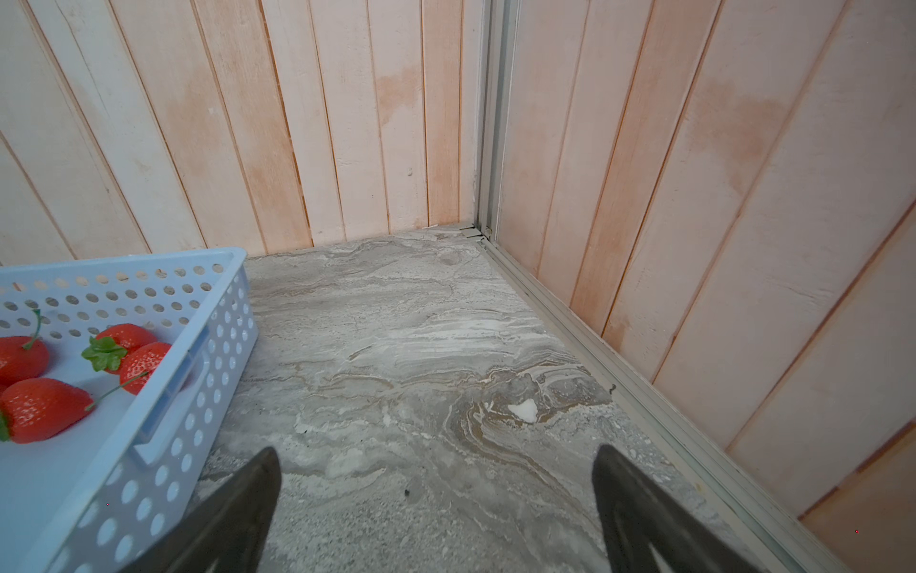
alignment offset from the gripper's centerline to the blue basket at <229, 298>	left: 161mm, down: 30mm
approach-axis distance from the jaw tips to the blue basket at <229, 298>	148mm
